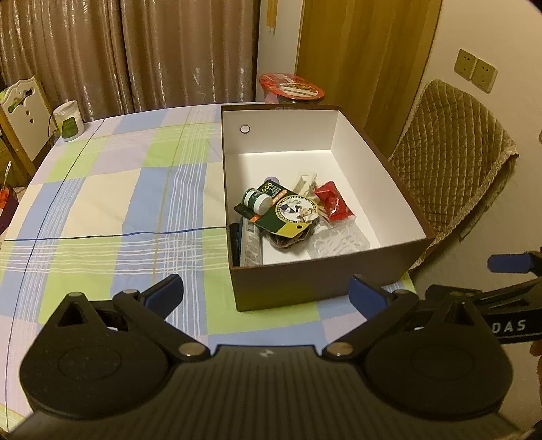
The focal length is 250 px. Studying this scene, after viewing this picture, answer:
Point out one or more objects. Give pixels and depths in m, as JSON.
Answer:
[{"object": "cloth", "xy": [112, 210], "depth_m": 0.419}]

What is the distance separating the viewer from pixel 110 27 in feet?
3.120

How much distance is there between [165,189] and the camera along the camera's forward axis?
1.508 feet

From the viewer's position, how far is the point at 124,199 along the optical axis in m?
0.438

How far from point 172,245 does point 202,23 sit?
4.632 feet

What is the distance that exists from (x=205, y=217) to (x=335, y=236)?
217 millimetres

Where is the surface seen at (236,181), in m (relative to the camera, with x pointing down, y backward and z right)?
(-0.067, -0.481, -0.057)

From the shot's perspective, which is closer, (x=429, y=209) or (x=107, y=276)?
(x=107, y=276)

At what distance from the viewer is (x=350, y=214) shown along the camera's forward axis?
0.403 m

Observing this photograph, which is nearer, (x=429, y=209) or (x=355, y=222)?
(x=355, y=222)

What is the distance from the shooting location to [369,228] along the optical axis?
16.56 inches

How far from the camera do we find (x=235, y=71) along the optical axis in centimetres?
140.2

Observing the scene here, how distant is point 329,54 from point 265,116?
1.353ft

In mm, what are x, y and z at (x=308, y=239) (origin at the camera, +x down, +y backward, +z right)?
(36, -387, 65)

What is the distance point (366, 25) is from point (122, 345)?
900 millimetres

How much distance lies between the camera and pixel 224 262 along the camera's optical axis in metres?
0.367

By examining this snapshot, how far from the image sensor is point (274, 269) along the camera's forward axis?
23.8 centimetres

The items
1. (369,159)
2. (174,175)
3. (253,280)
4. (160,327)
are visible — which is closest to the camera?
(160,327)
